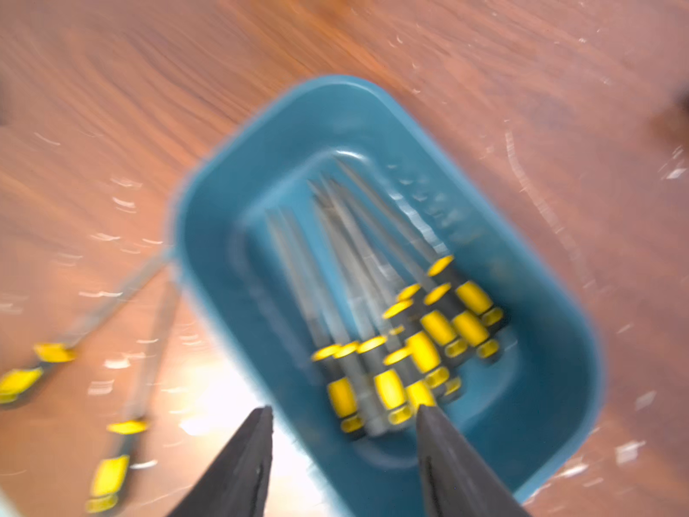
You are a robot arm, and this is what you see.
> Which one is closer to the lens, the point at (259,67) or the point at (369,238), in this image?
the point at (369,238)
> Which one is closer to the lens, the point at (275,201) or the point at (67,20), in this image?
the point at (275,201)
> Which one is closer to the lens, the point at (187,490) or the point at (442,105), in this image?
the point at (187,490)
